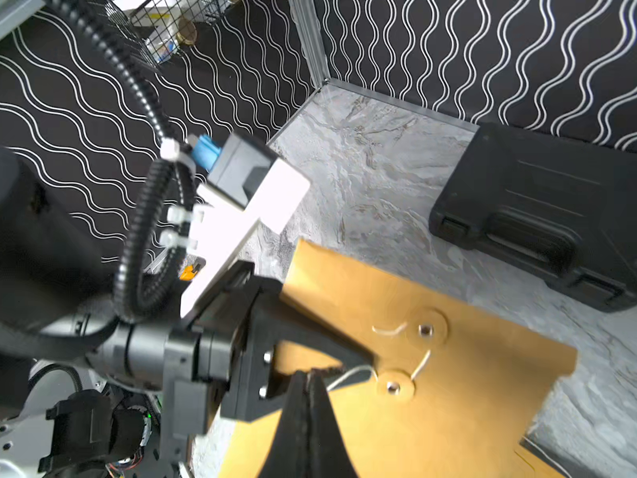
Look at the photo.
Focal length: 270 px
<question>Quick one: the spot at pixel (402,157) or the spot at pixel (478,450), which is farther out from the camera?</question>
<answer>spot at pixel (402,157)</answer>
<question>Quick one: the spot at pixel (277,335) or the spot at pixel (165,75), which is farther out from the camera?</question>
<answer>spot at pixel (165,75)</answer>
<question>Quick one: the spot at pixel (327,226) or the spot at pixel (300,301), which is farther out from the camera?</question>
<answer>spot at pixel (327,226)</answer>
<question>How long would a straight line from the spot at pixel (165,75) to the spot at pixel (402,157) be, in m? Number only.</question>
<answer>0.472</answer>
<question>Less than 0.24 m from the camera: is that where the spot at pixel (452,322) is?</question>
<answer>yes</answer>
